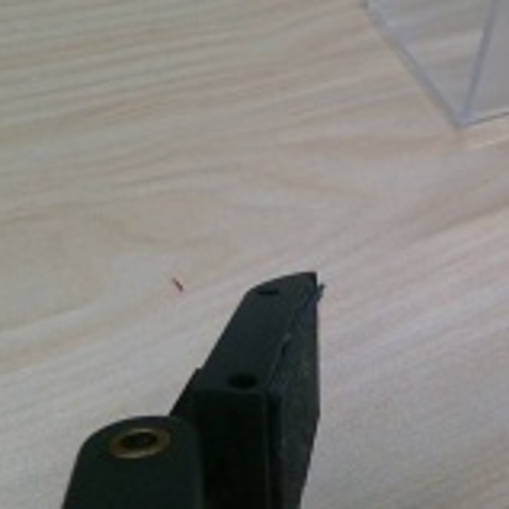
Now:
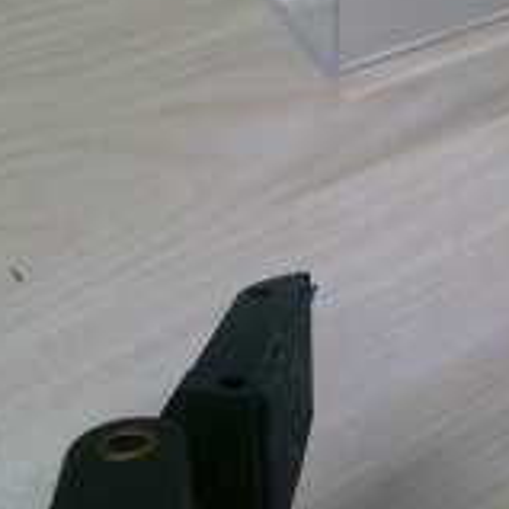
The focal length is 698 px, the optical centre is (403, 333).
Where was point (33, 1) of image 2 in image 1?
[186, 35]
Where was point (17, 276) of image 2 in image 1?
[178, 286]
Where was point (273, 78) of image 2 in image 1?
[404, 123]
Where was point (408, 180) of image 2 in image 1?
out of view
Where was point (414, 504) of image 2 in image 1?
out of view
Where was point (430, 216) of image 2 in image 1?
out of view
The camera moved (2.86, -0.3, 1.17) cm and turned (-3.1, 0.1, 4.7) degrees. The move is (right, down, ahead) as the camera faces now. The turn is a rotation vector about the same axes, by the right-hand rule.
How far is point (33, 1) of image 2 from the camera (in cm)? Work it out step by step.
Same point in image 1: (186, 35)
Lens distortion: small
Without the rotation = (186, 35) rotated by (3.1, -0.1, -4.7) degrees = (153, 9)
Parallax in x = 153 − 33 = 120 px
Pixels from centre = 153 − 403 = -250 px
Depth = (focal length × move right − pixels from centre × move ahead) / parallax = (698 × 2.86 − (-250) × 1.17) / 120 = (1996.28 − (-292.5)) / 120 = 2288.78 / 120 = 19.1 cm
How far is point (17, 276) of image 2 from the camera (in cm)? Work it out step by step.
Same point in image 1: (178, 286)
Lens distortion: small
Without the rotation = (178, 286) rotated by (3.1, -0.1, -4.7) degrees = (171, 267)
Parallax in x = 171 − 17 = 154 px
Pixels from centre = 171 − 403 = -232 px
Depth = (focal length × move right − pixels from centre × move ahead) / parallax = (698 × 2.86 − (-232) × 1.17) / 154 = (1996.28 − (-271.44)) / 154 = 2267.72 / 154 = 14.7 cm
